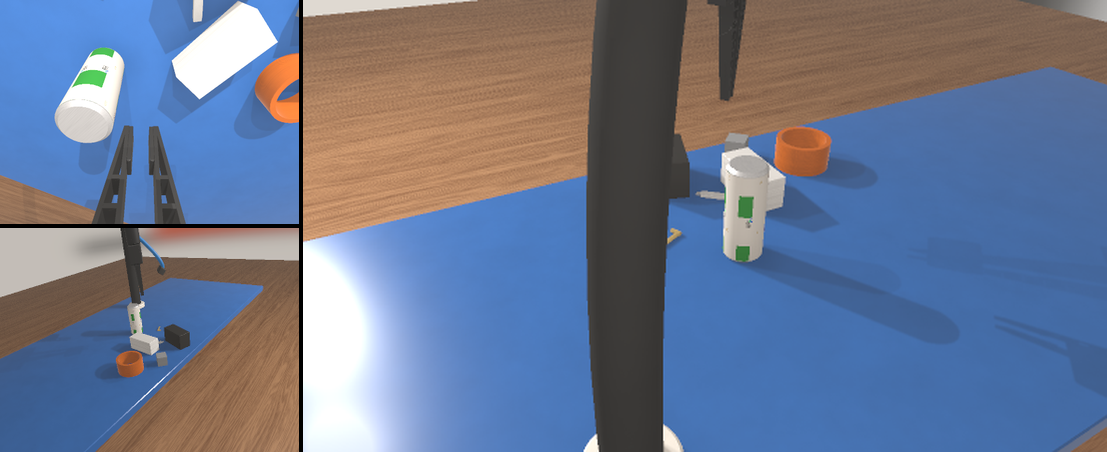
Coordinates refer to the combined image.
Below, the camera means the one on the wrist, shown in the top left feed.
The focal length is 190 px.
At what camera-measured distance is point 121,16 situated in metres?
0.24

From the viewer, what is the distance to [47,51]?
269 mm

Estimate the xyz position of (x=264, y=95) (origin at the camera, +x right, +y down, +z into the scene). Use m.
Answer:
(0.169, -0.025, 0.285)

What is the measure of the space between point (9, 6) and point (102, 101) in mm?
185

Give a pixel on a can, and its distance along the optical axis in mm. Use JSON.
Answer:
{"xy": [92, 98], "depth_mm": 169}

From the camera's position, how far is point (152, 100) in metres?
0.32

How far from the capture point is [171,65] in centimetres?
28.5

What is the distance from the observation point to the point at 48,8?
0.24 meters

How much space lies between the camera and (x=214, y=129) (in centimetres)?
36.8

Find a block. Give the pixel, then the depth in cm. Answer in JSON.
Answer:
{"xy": [223, 49], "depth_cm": 21.9}

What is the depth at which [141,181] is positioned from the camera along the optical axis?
47.0 centimetres

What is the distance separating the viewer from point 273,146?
40.2 centimetres

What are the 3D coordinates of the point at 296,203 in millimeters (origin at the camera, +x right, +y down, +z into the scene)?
(408, 253, 549)
